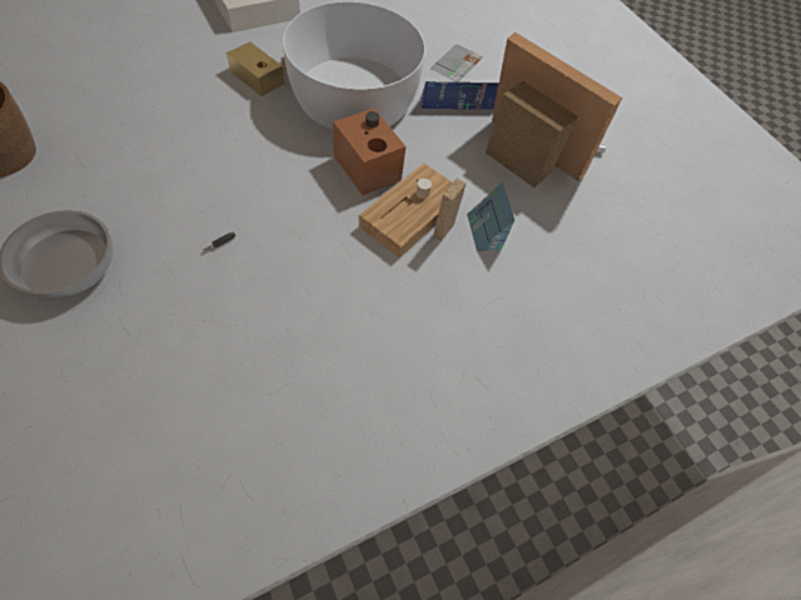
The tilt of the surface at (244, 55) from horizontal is 1°.
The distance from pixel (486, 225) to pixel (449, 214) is 5.9 cm.
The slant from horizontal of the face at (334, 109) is 84°.
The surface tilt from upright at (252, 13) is 0°.
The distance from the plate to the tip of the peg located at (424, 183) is 1.8 cm.
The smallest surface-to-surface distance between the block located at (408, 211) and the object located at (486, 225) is 1.8 cm.
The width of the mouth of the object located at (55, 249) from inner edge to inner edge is 10.5 cm.
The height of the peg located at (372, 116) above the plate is 1.1 cm.
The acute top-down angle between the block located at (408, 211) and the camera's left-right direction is 49°.
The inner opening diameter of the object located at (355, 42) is 19.3 cm.
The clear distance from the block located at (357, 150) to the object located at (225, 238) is 17.1 cm.
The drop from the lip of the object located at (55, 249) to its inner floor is 2.3 cm.
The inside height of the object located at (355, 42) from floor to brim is 8.2 cm.
